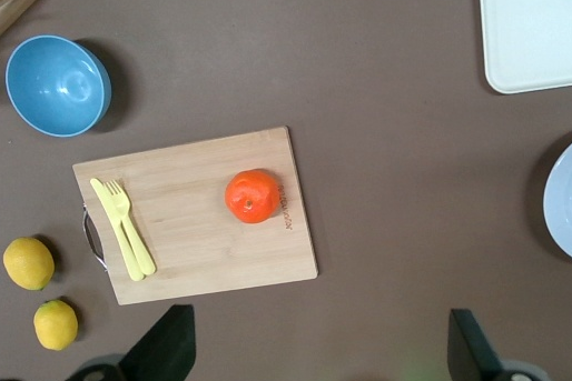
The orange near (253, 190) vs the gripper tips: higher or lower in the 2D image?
higher

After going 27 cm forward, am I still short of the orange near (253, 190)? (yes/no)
yes

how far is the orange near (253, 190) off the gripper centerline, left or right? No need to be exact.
left 12 cm

